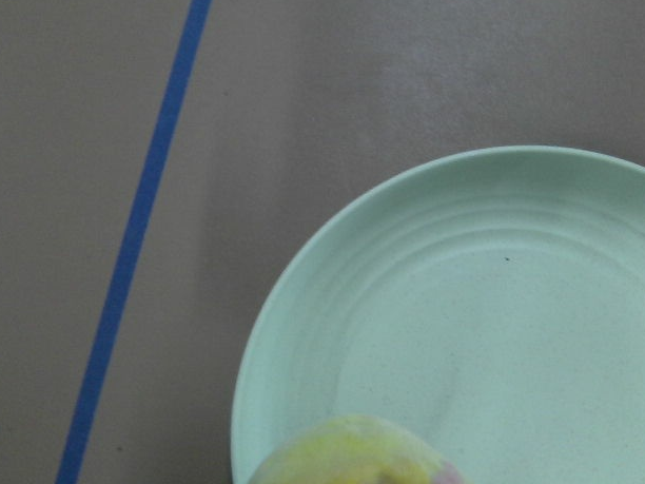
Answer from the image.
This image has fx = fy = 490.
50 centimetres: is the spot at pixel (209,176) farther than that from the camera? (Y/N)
N

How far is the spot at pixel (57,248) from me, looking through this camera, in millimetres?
234 millimetres

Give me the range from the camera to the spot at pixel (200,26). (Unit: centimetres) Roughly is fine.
24 centimetres

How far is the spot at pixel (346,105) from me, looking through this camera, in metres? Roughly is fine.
0.23 metres

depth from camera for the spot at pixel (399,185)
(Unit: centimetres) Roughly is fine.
20 centimetres

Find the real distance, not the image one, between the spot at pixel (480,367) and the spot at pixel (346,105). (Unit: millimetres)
134 millimetres

